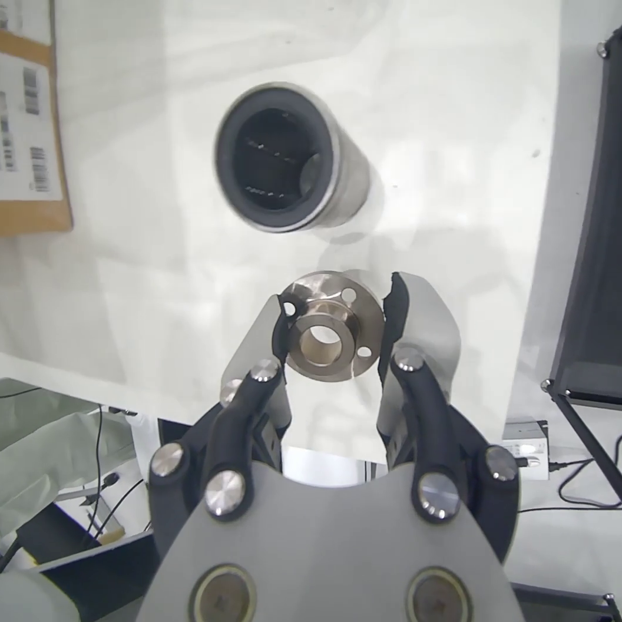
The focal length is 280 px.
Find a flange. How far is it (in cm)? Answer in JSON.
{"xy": [336, 318], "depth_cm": 11.7}
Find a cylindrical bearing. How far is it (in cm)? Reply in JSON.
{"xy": [288, 167], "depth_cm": 14.3}
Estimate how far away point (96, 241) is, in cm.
22.4
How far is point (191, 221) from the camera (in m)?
0.196
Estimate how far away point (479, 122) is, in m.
0.137
